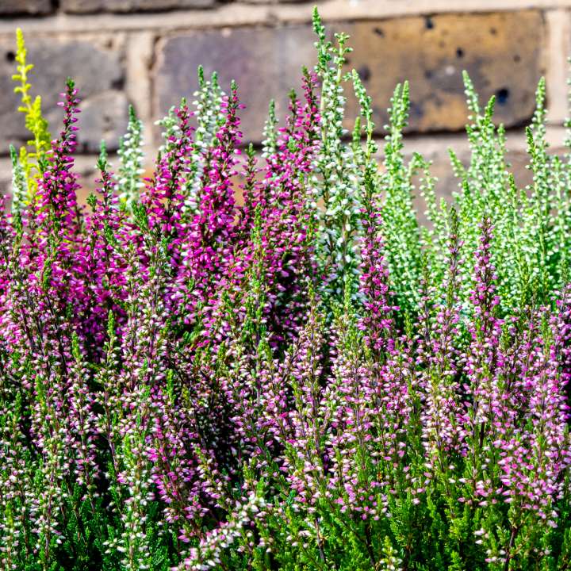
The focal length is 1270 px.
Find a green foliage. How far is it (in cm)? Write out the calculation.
Pixel: (32, 121)
Endpoints: (18, 28), (32, 199)
Size in the image = √((32 - 18)² + (199 - 28)²) = 172 px
True size ≈ 7.7 cm
Distance = focal length · true size / size in the image = 1270 · 7.7 / 172 = 56.9 cm
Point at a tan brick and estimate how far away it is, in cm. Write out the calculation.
Pixel: (377, 62)
Endpoints: (155, 71), (542, 62)
Size in the image = √((542 - 155)² + (71 - 62)²) = 387 px
True size ≈ 22.0 cm
Distance = focal length · true size / size in the image = 1270 · 22.0 / 387 = 72.2 cm
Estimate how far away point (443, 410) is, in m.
0.442
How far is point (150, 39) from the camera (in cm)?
73.1
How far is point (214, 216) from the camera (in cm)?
49.3
